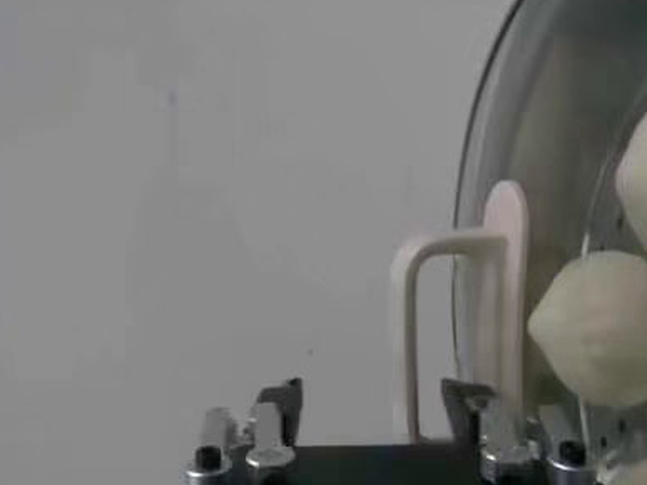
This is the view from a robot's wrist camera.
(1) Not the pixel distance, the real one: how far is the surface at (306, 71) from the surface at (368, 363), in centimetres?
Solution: I'd say 27.0 centimetres.
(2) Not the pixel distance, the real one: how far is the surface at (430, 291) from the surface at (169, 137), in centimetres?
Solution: I'd say 27.3 centimetres.
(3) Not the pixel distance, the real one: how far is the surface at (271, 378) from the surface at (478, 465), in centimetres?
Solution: I'd say 37.1 centimetres.
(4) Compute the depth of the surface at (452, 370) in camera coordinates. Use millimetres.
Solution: Estimated at 500 millimetres.
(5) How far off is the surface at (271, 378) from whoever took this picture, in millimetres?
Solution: 508 millimetres or so.
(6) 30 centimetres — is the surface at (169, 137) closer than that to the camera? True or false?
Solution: false
